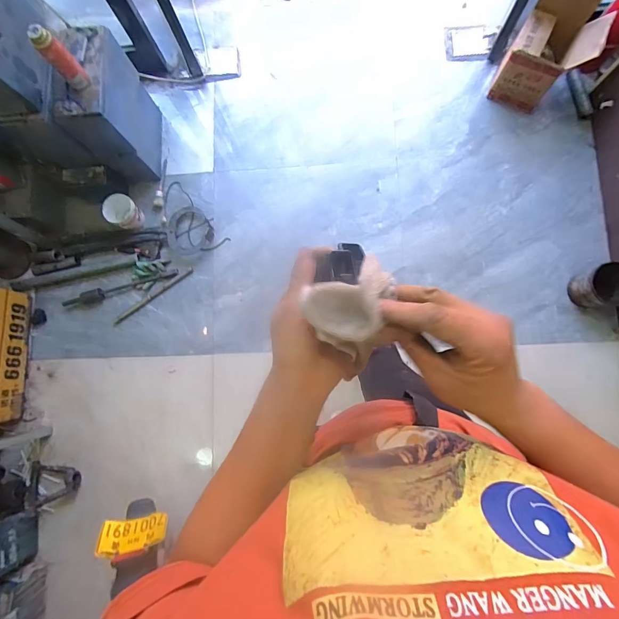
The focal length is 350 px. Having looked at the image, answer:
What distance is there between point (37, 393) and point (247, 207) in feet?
3.727

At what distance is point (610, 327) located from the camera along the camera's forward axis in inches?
52.66

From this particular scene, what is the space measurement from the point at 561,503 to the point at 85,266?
1.680m

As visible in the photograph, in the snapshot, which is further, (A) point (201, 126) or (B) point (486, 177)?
(A) point (201, 126)

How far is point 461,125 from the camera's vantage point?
1.428m

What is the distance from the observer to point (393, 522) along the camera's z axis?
0.222 meters

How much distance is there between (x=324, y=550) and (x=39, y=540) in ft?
5.431

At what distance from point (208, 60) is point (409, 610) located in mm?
1840

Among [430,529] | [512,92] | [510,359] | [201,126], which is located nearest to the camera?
[430,529]

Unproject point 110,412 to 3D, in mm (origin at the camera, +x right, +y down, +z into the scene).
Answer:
(-818, 422, 1429)

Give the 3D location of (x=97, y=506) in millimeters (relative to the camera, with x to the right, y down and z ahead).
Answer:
(-825, 765, 1350)

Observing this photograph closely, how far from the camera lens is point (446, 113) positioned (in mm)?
1440

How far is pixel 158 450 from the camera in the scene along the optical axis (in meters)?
1.388

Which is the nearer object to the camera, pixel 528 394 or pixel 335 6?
pixel 528 394

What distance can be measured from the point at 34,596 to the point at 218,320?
117.5 cm

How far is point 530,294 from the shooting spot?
1383 mm

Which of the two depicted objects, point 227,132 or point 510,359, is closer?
point 510,359

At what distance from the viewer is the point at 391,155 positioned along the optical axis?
146.1cm

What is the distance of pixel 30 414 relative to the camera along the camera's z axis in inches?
55.12

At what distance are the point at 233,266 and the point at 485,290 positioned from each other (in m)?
1.036

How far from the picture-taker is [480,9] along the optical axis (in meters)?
1.441

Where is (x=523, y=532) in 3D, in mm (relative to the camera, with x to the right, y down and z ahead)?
(123, 128, 200)

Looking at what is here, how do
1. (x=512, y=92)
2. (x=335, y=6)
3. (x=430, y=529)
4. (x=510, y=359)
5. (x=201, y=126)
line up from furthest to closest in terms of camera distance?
(x=201, y=126) → (x=335, y=6) → (x=512, y=92) → (x=510, y=359) → (x=430, y=529)
